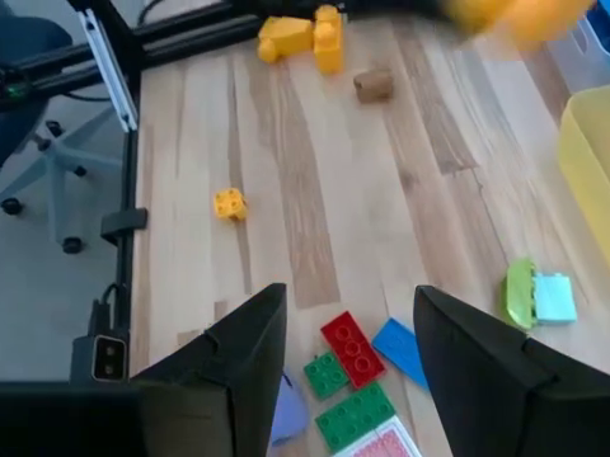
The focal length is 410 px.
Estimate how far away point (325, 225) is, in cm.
45.0
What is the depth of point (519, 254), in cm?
39.6
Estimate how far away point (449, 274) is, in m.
0.40
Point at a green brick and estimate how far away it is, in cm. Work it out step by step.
Position in the image: (353, 418)
Edges: (344, 401), (364, 433)
Size in the image = sqrt((364 - 344)**2 + (433 - 401)**2) = 38 px
Actual size ~ 3.0 cm
Depth = focal length * actual size / size in the image = 410 * 3.0 / 38 = 32.4 cm
